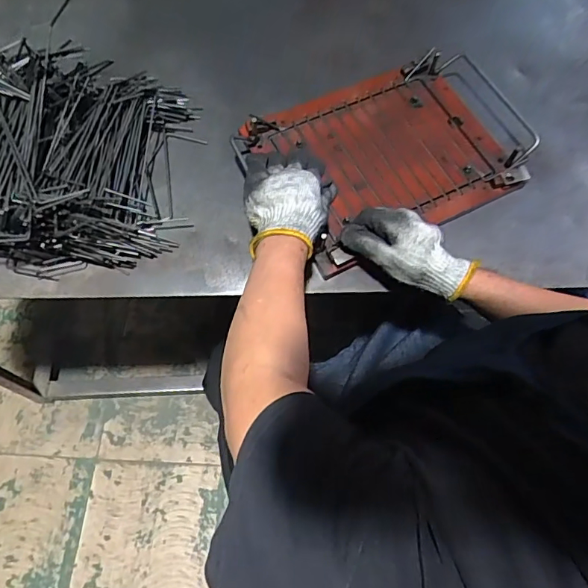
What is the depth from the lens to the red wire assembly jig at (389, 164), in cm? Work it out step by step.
Edge pixels: (324, 242), (538, 140)
Actual size parallel to the image plane: about 30.7 cm
Size in pixels = sqrt((538 - 324)^2 + (242 - 140)^2) = 237 px
Focal length: about 470 px
Distance = focal length * actual size / size in pixels = 470 * 30.7 / 237 = 60.9 cm
